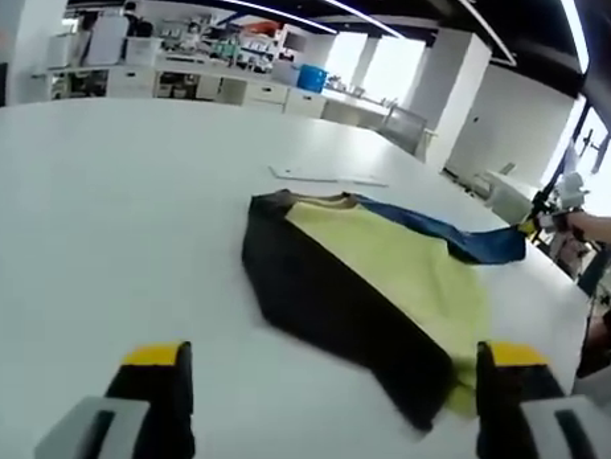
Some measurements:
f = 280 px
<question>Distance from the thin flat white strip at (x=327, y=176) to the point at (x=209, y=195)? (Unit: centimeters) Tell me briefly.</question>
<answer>Straight-line distance, the point at (x=209, y=195) to the thin flat white strip at (x=327, y=176): 26.8 centimeters.</answer>
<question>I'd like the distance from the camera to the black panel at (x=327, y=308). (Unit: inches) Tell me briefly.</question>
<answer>The estimated depth of the black panel at (x=327, y=308) from the camera is 9.9 inches.</answer>
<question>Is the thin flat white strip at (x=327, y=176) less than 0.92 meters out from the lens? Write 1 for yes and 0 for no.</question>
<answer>1</answer>
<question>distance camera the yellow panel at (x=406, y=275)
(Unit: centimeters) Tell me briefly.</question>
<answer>The yellow panel at (x=406, y=275) sits 33.9 centimeters from the camera.</answer>
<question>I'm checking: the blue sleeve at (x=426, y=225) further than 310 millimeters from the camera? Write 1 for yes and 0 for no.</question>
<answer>1</answer>
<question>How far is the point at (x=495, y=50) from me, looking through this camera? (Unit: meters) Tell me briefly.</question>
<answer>The distance from the camera to the point at (x=495, y=50) is 3.305 meters.</answer>
